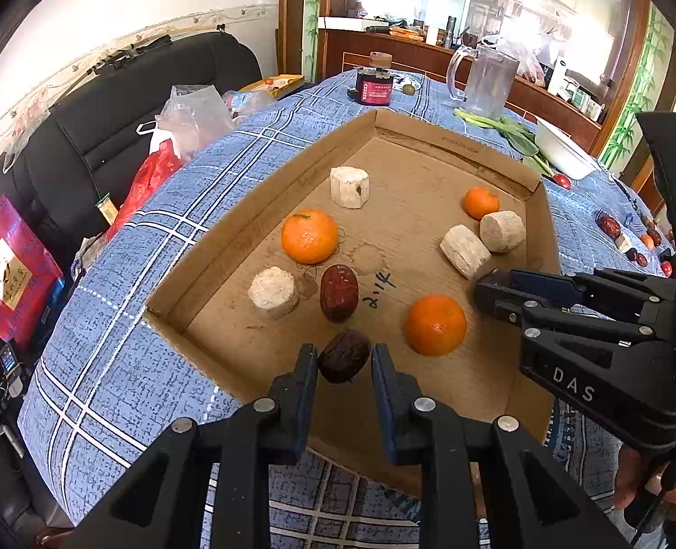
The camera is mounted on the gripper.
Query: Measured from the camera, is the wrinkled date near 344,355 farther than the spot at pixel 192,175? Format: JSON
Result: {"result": false}
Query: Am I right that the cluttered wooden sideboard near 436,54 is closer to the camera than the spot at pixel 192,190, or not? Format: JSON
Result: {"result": false}
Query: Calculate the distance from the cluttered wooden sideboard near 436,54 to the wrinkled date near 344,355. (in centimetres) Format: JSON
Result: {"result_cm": 107.6}
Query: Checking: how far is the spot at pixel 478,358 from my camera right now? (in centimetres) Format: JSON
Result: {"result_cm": 14.5}
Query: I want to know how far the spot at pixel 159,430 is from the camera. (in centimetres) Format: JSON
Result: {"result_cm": 10.6}
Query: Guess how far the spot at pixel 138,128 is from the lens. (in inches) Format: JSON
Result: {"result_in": 24.6}
